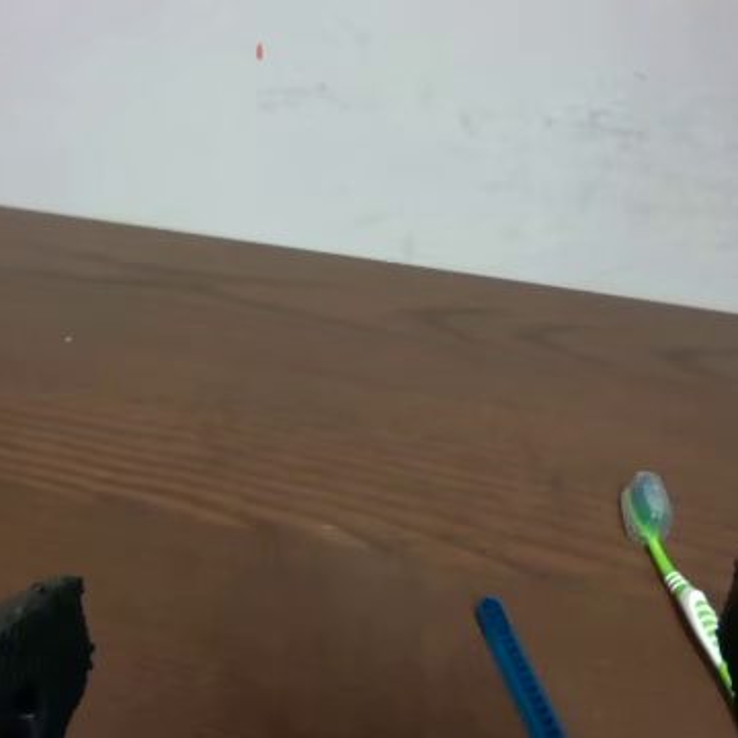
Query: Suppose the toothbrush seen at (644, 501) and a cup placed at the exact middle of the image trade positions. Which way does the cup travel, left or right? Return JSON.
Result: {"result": "right"}
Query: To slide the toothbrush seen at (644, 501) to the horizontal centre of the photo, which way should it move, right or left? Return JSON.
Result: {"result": "left"}
